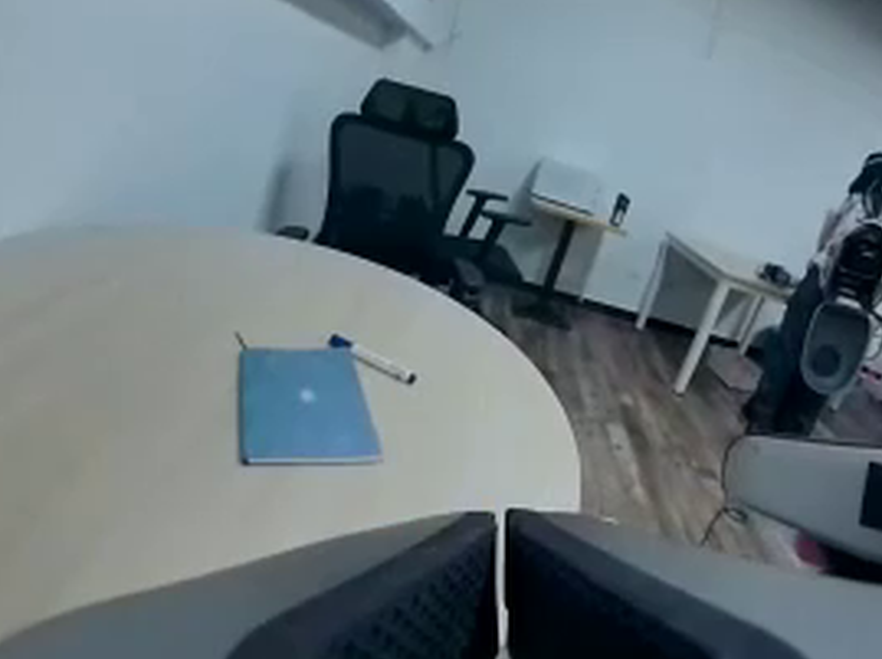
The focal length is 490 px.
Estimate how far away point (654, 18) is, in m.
3.233
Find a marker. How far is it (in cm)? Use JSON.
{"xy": [375, 362], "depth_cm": 71.5}
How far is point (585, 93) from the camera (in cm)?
336.8
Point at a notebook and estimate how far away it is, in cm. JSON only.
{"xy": [313, 408], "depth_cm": 57.7}
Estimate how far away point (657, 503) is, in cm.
183.9
